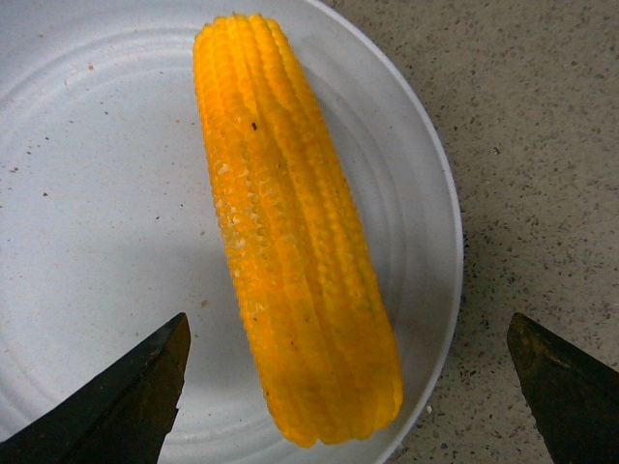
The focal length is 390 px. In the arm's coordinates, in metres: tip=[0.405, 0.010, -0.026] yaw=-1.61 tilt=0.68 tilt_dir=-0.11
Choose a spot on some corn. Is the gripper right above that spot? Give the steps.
Corn: at (321, 337)
Spot straight below the gripper: (331, 319)
Gap right in the image: about -0.004 m
Gap up in the image: about -0.005 m
Image right, in the arm's axes = (cos(yaw), sin(yaw)) = (cos(-1.61), sin(-1.61)) = (-0.039, -0.999)
Image up, in the arm's axes = (-sin(yaw), cos(yaw)) = (0.999, -0.039)
Move = gap right * image right + gap up * image up = -0.004 * (-0.039, -0.999) + (-0.005) * (0.999, -0.039) = (-0.005, 0.004) m
New position = tip + move = (0.405, 0.010) + (-0.005, 0.004) = (0.400, 0.014) m
Distance to move = sqrt((-0.005)^2 + 0.004^2) = 0.006 m
Lined up (within 0.02 m)? 0.006 < 0.02, so yes
